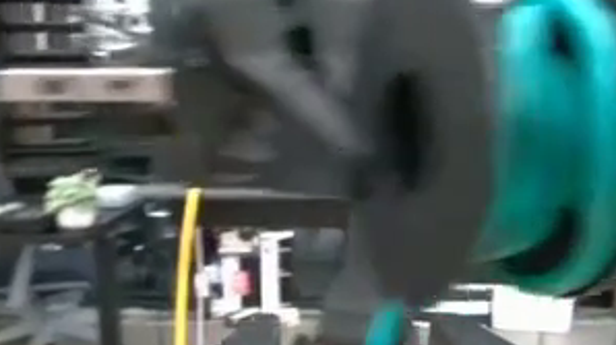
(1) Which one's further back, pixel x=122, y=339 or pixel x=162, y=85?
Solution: pixel x=122, y=339
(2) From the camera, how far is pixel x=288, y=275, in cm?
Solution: 342 cm
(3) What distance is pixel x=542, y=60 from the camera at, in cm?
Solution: 12 cm
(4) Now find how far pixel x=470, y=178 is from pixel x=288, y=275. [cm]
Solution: 335 cm
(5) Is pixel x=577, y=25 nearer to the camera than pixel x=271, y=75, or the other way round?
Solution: pixel x=577, y=25
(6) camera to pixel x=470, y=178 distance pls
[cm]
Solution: 11 cm
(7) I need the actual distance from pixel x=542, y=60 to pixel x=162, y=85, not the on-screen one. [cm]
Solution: 12 cm
